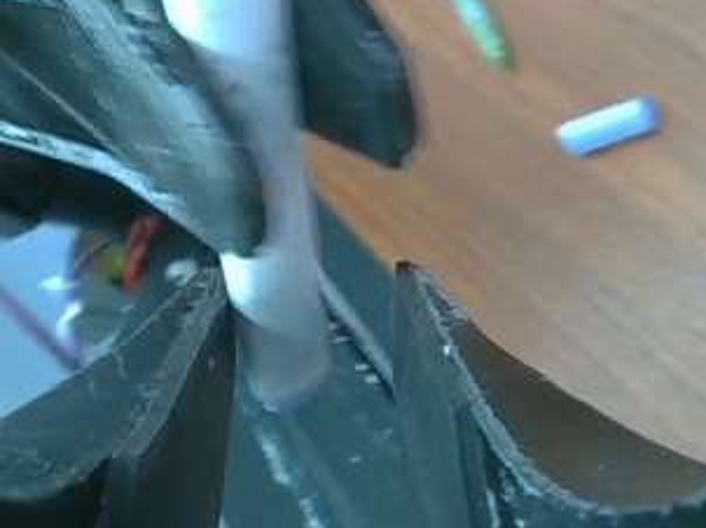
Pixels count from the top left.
Measured in 3D, the distance from the spot at (120, 113) to the spot at (5, 209) is 371mm.
The distance of the spot at (295, 337) from the spot at (326, 136) is about 36mm.
Looking through the camera, the spot at (295, 337) is about 133mm away.
Given the spot at (120, 113) and the spot at (475, 146), the farther one from the lens is the spot at (475, 146).
The distance between the lens and the spot at (326, 136) is 107mm.
The spot at (555, 302) and the spot at (157, 515) differ in depth, and the closer of them is the spot at (157, 515).
